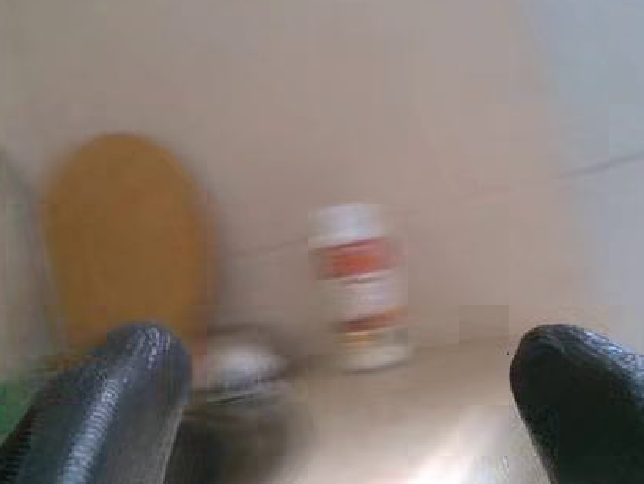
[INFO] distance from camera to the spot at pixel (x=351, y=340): 55.1 cm
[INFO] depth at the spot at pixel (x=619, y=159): 47.9 cm
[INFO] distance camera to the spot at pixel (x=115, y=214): 79.8 cm
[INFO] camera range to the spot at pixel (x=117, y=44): 82.6 cm
